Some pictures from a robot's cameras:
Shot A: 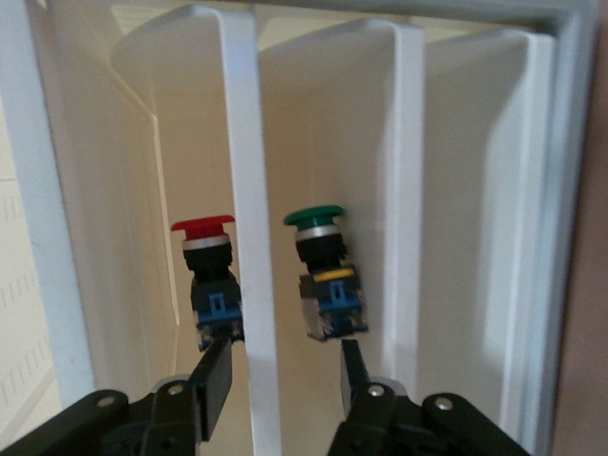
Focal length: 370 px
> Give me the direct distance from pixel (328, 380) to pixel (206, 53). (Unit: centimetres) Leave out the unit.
22.3
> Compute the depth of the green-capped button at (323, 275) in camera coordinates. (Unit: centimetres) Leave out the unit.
21.3
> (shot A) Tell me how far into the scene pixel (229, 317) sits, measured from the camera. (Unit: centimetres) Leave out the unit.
18.5
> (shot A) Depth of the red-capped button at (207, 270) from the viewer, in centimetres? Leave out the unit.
19.1
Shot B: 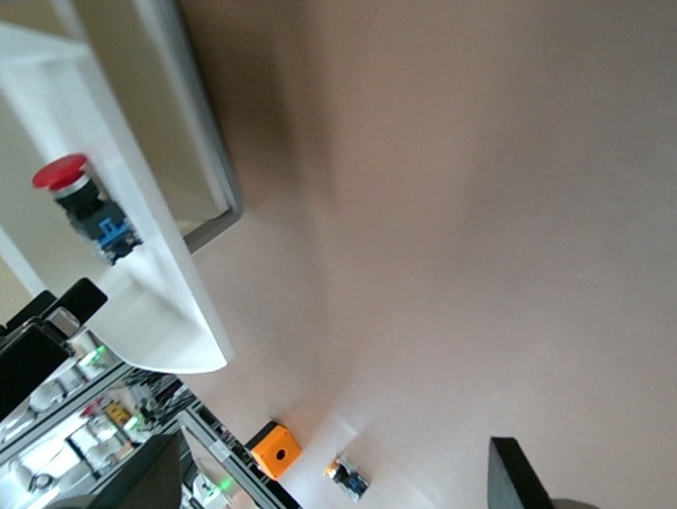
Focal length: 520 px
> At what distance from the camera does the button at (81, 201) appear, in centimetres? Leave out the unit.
37.6
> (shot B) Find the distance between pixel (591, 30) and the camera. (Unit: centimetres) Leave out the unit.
23.7
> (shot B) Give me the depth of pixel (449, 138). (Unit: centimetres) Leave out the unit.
33.3
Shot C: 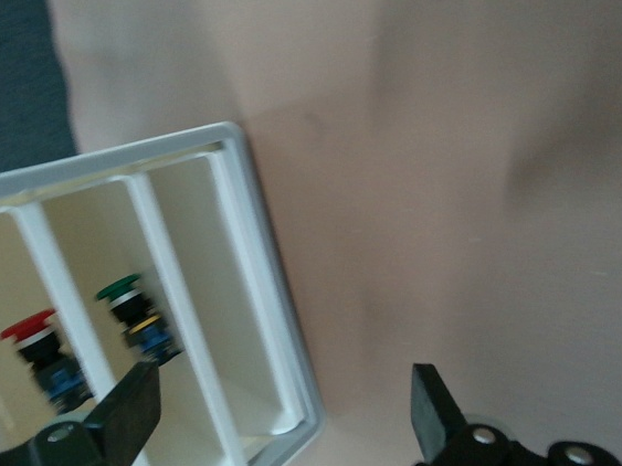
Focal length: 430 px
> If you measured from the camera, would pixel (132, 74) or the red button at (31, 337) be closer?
red button at (31, 337)
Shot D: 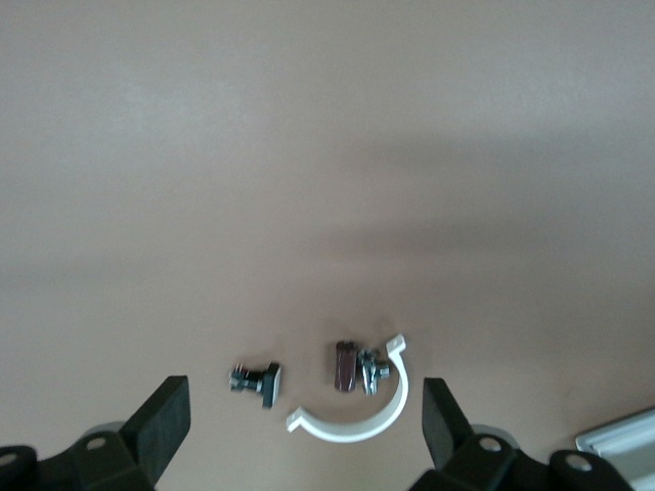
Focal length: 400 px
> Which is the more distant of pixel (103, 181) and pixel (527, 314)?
pixel (527, 314)
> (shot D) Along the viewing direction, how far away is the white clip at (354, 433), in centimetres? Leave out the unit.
54.9
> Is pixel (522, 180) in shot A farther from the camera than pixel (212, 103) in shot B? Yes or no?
No.
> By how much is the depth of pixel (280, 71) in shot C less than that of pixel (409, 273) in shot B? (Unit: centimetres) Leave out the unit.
16.3
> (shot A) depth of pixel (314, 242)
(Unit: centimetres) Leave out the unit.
21.8
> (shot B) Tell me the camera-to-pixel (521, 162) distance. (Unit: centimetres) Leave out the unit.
30.4
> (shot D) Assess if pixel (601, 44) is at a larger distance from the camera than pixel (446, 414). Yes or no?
Yes.
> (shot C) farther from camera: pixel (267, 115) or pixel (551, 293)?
pixel (267, 115)
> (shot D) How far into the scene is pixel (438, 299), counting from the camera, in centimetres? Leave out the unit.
51.4
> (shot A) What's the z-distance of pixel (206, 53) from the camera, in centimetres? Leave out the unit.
17.6
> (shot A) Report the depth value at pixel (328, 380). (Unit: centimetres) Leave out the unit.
26.7
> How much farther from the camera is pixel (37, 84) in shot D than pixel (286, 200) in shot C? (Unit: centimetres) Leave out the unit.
8.8
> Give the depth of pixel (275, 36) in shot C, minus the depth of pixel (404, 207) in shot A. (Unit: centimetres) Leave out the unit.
12.4
